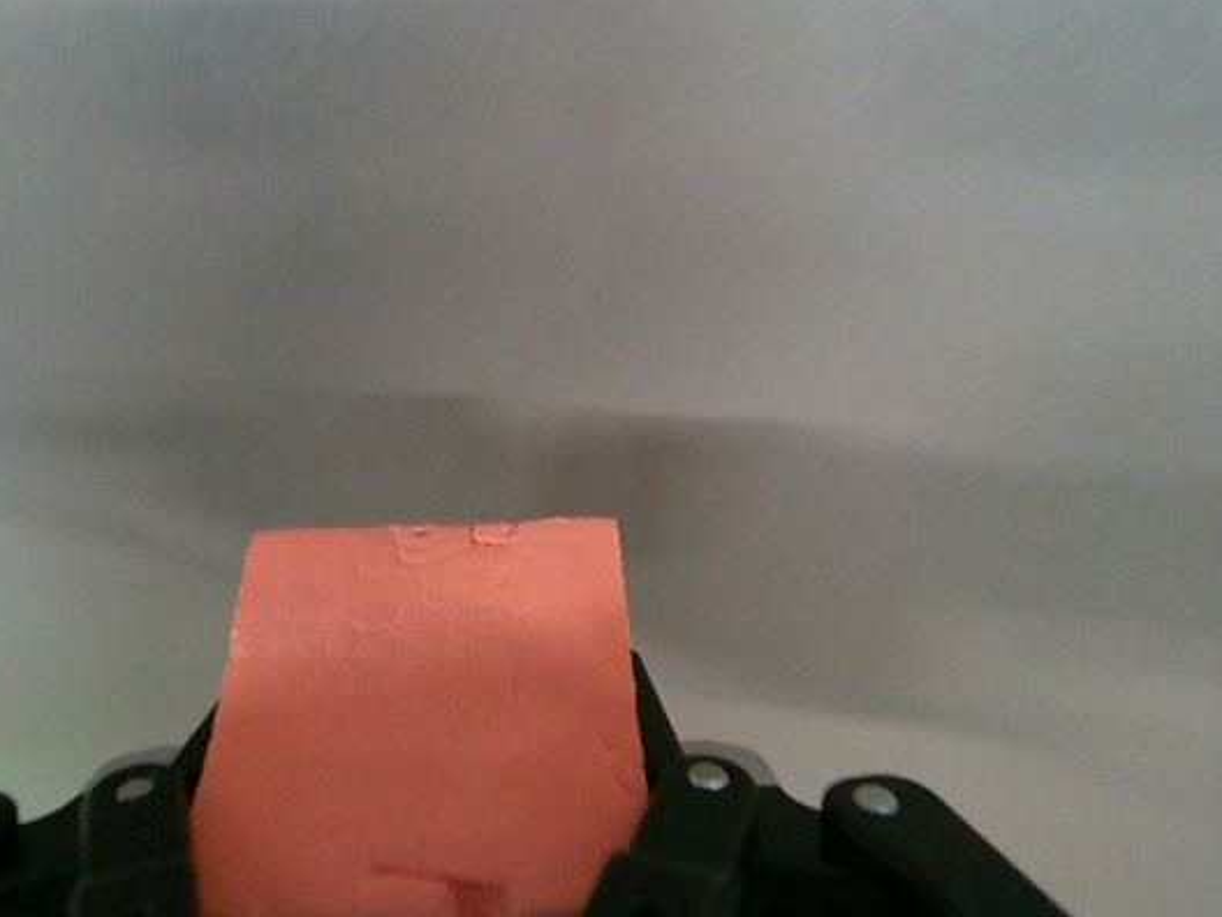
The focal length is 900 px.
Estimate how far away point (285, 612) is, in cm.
13.0
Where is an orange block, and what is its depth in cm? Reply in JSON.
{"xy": [424, 753], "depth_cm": 11.3}
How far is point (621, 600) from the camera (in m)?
0.132
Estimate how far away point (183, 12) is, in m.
0.187
